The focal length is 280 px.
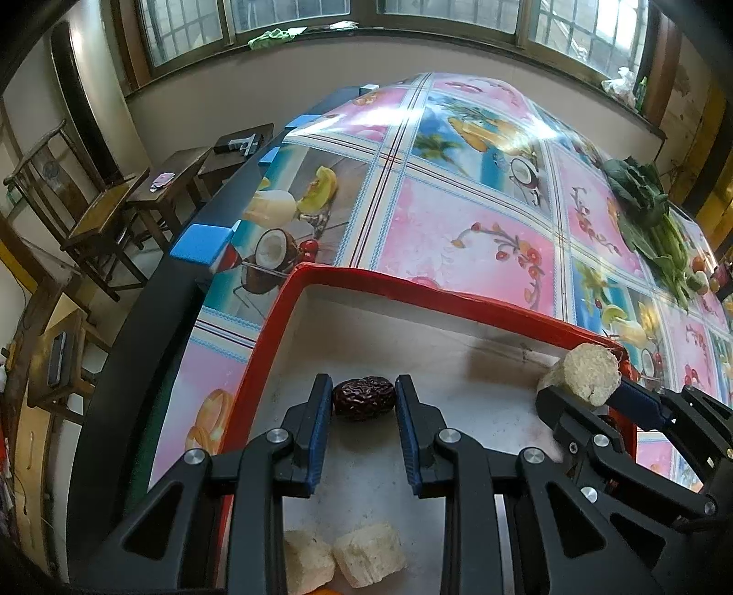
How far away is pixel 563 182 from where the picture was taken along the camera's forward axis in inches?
7.68

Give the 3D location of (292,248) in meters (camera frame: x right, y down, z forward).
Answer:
(-0.039, -0.033, 0.150)

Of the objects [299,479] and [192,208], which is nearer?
[299,479]

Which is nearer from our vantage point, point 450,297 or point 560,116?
point 450,297

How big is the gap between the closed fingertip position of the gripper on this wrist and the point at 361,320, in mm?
30

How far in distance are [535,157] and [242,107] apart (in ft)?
4.03

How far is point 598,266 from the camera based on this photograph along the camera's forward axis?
0.568 ft

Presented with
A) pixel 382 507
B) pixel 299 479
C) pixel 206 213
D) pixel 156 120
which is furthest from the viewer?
pixel 156 120

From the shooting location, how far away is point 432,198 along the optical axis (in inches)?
6.49

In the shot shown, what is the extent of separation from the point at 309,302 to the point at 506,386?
108mm

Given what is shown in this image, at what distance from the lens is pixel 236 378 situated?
0.12 m

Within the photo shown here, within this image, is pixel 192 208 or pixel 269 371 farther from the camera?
pixel 192 208

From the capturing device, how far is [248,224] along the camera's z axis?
15.0cm

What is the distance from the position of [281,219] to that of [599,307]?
23.0cm

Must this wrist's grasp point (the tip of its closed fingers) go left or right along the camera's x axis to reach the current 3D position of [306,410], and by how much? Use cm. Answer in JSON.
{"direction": "left", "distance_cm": 1.9}

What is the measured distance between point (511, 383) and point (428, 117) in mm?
202

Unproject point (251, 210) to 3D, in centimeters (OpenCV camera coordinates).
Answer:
(-6.7, -5.9, 15.2)

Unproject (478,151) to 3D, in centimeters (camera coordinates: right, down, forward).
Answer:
(8.8, -12.2, 18.1)

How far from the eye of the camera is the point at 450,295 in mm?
116

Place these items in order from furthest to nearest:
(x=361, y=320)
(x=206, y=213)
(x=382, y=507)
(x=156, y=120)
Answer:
1. (x=156, y=120)
2. (x=206, y=213)
3. (x=361, y=320)
4. (x=382, y=507)

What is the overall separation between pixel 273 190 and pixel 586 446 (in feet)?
0.66

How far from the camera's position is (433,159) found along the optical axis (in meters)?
0.17

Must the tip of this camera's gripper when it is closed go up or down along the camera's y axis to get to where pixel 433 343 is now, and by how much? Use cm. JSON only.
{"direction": "up", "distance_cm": 1.8}

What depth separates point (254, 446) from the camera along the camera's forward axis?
0.07 metres

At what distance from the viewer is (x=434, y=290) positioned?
116 mm

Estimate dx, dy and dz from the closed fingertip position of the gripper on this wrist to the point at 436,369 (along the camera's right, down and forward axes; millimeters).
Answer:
(35, -6, -2)

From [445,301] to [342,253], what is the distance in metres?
0.06
